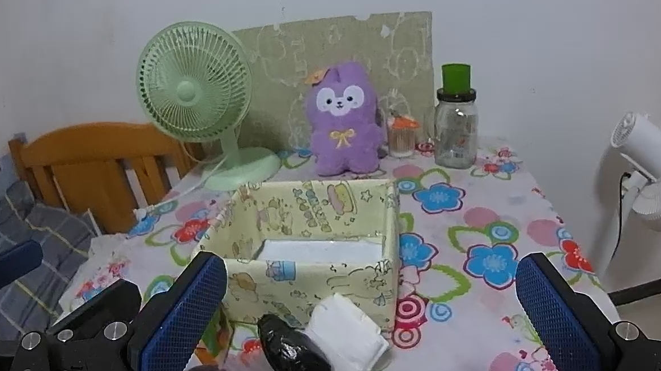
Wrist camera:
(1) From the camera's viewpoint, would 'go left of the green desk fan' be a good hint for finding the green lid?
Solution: no
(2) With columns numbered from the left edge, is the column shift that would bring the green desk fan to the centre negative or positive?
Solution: positive
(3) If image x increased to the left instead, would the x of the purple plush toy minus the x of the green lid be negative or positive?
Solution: positive
